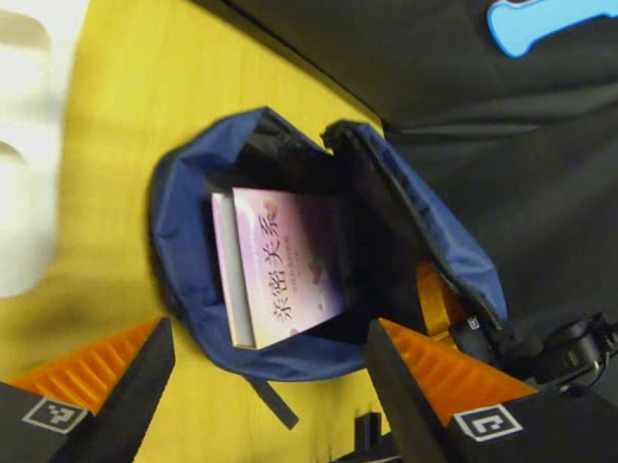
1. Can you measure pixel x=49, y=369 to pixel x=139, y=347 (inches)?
Around 1.3 inches, point to point.
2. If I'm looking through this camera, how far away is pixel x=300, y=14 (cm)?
Maybe 46.1 centimeters.
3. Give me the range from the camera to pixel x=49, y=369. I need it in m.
0.091 meters.
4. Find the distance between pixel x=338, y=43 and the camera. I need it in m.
Close to 0.533 meters.
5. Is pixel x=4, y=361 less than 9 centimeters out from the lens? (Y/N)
N
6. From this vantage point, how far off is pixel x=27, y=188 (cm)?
Maybe 14.0 centimeters.
